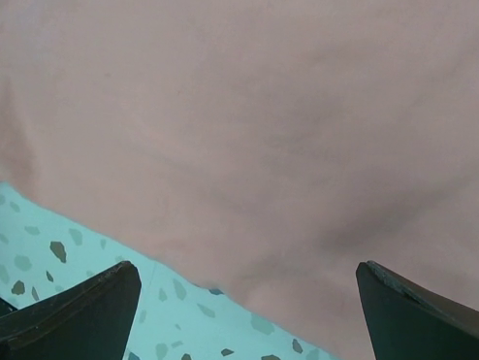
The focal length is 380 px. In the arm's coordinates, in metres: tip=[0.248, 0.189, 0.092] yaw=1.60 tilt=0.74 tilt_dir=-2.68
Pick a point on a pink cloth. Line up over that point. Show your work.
Pink cloth: at (269, 137)
Spot straight below the gripper: (299, 225)
Error right in the picture ≈ -0.018 m
Error up in the picture ≈ 0.050 m
Picture right, in the arm's axes = (cos(yaw), sin(yaw)) = (cos(1.60), sin(1.60)) = (-0.029, 1.000)
Picture up, in the arm's axes = (-sin(yaw), cos(yaw)) = (-1.000, -0.029)
Move = error right × picture right + error up × picture up = -0.018 × (-0.029, 1.000) + 0.050 × (-1.000, -0.029) = (-0.049, -0.019) m
Target = tip + move = (0.248, 0.189) + (-0.049, -0.019) = (0.199, 0.170) m
Length of the move = √((-0.049)² + (-0.019)²) = 0.053 m
Lined up already (within 0.02 m)? 0.053 ≥ 0.02, so no
